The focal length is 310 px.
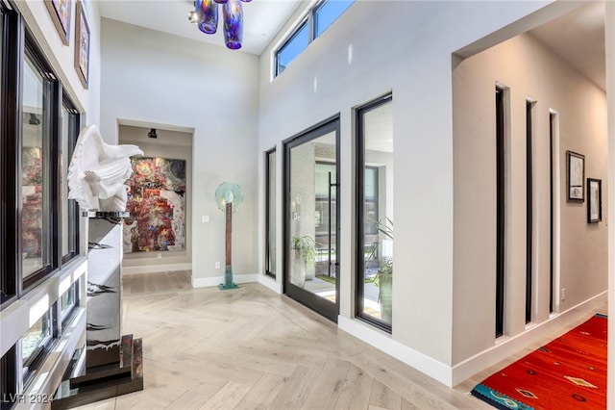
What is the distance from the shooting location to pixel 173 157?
6.49 m

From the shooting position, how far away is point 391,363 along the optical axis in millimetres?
2555

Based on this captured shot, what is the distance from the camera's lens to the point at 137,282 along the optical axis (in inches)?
214

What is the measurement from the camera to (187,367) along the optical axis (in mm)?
2498

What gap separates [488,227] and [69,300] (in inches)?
167

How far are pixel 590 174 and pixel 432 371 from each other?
3499mm

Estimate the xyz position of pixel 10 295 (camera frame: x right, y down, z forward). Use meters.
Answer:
(-1.59, 0.48, 1.64)

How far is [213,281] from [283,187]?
6.84ft

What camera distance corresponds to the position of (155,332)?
10.5ft

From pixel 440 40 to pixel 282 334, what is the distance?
300cm

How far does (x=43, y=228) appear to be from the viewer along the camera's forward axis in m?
2.47

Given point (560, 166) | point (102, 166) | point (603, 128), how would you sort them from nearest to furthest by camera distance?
point (102, 166), point (560, 166), point (603, 128)

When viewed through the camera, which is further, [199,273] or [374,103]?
[199,273]

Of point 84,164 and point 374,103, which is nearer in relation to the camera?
point 84,164

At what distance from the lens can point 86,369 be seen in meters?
2.25

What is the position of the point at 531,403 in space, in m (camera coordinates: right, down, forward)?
(1.49, 1.32, 2.04)

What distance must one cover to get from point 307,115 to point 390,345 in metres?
2.91

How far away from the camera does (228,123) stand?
5516 millimetres

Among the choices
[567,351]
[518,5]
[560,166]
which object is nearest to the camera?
[518,5]

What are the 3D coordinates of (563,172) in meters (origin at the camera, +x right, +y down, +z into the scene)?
(2.87, -0.36, 3.44)

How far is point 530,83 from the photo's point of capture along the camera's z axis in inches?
118

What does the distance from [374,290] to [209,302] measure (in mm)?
2405

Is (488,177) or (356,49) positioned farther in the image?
(356,49)
